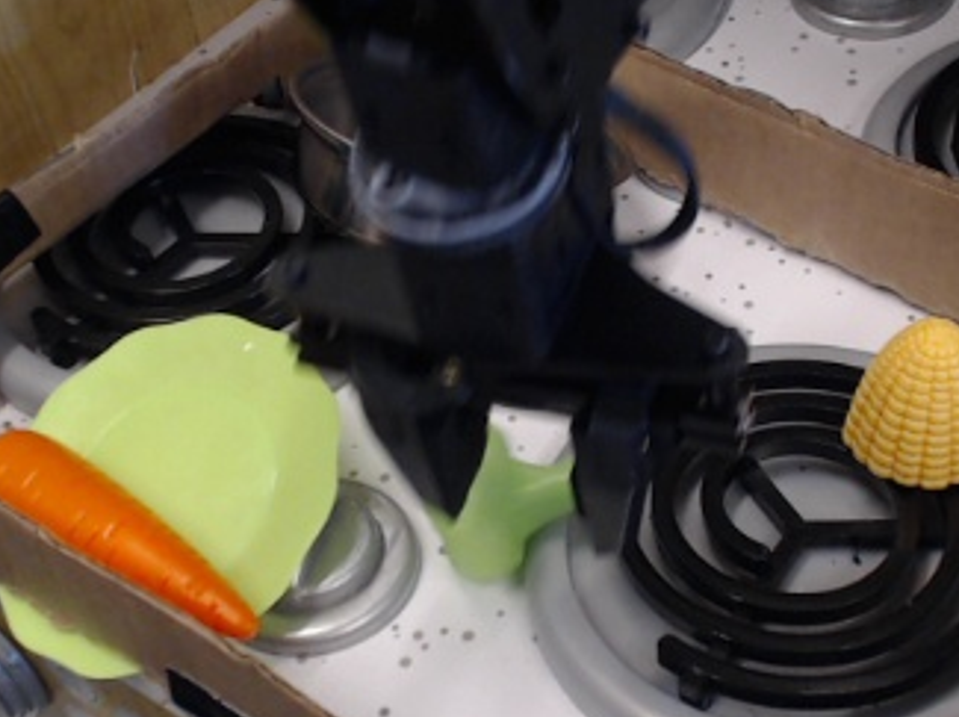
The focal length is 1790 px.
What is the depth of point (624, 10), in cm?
31.2
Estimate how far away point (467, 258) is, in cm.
32.7
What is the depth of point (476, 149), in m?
0.30
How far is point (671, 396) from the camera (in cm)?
35.9
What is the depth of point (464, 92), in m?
0.29
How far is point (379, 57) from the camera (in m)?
0.29
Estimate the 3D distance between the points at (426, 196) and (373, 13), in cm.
3.5
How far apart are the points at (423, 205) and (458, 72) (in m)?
0.03
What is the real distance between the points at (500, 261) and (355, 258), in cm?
5.2
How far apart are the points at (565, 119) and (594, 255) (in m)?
0.06
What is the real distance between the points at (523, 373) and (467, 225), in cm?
6.3
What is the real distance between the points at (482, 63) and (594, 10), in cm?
2.4
